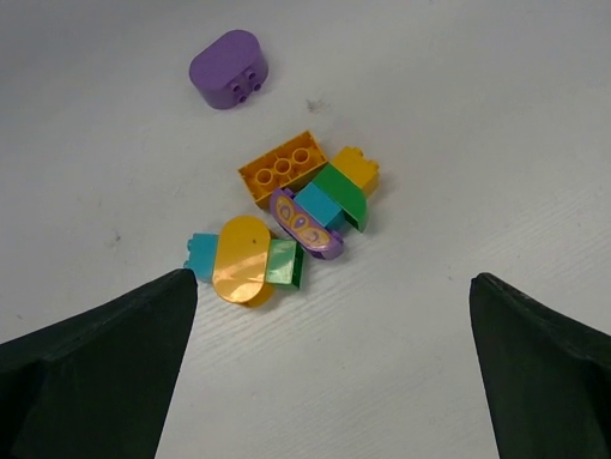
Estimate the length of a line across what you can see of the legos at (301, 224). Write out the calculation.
Actual span ≈ 6.4 cm
Edges: (271, 196), (337, 256)
Span in pixels = √((337 − 271)² + (256 − 196)²) = 89 px
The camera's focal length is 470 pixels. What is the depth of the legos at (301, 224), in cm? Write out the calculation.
Depth = focal length × actual span / span in pixels = 470 × 6.4 / 89 = 33.8 cm
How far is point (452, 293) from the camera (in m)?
0.342
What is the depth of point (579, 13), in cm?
39.5
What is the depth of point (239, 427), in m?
0.329
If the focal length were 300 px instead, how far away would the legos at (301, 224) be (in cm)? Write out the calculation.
Depth = focal length × actual span / span in pixels = 300 × 6.4 / 89 = 21.6 cm
